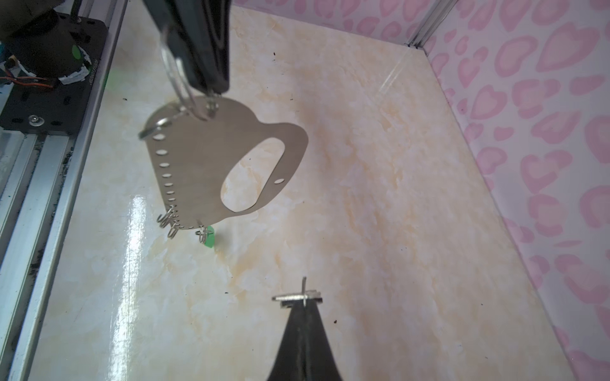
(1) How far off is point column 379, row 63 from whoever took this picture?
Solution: 20.9 inches.
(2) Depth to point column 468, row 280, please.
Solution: 14.2 inches.
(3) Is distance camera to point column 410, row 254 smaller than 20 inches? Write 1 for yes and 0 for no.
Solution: 1
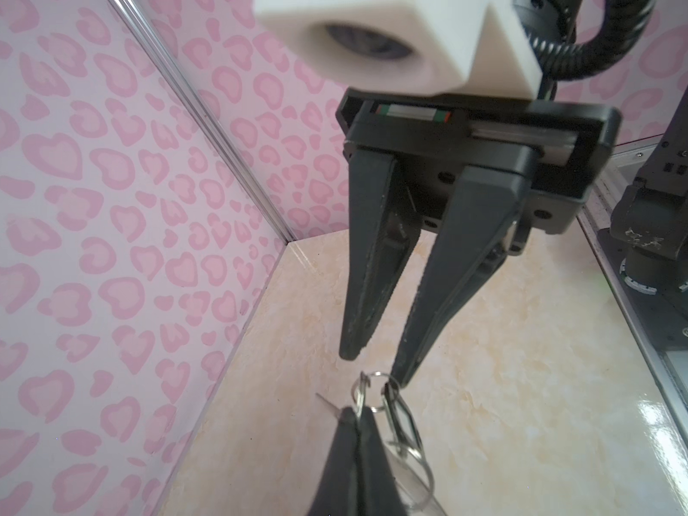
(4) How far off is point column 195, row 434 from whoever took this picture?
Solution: 22.4 inches.
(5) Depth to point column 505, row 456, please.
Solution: 13.2 inches.
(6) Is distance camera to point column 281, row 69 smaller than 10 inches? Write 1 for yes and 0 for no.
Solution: 0
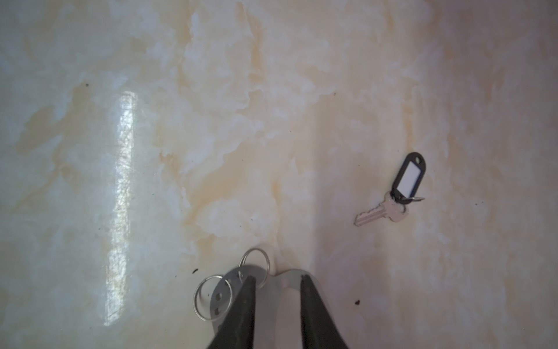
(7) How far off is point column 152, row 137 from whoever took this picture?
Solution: 5.0 inches.
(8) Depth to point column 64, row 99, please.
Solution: 4.6 inches.
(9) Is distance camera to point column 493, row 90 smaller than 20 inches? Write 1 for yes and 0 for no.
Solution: 1
